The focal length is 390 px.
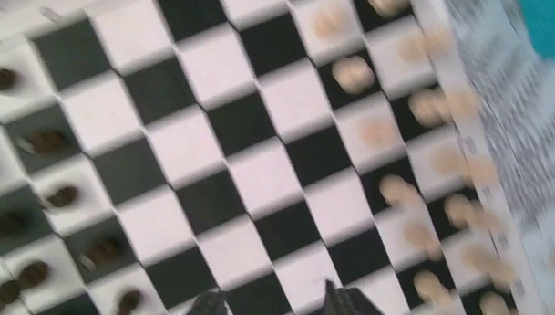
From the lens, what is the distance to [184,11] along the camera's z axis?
235 millimetres

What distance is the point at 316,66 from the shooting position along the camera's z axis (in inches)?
9.75

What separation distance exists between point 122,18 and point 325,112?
0.134 metres

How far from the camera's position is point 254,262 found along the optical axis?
9.93 inches

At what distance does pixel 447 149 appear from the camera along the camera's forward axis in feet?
0.863

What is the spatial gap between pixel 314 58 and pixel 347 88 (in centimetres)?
2.8

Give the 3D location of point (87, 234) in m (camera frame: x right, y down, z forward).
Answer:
(-0.117, 0.047, 0.237)

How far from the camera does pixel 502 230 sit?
10.78 inches

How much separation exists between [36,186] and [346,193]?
19.1 centimetres

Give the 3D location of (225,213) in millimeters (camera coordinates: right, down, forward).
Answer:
(-33, 35, 247)

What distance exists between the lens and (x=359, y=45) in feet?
0.821

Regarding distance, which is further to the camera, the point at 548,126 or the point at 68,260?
the point at 548,126

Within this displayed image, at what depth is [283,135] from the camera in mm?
248

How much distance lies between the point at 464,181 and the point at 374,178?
65mm

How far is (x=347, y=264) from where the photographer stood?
0.260 m

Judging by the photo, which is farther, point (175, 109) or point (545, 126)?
point (545, 126)

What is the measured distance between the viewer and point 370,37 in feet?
0.823

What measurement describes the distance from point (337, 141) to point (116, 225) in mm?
148

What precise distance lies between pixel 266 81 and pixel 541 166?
20.3cm

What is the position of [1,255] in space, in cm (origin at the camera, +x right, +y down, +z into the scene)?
(-16.7, 5.9, 23.1)

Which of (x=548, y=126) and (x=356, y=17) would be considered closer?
(x=356, y=17)
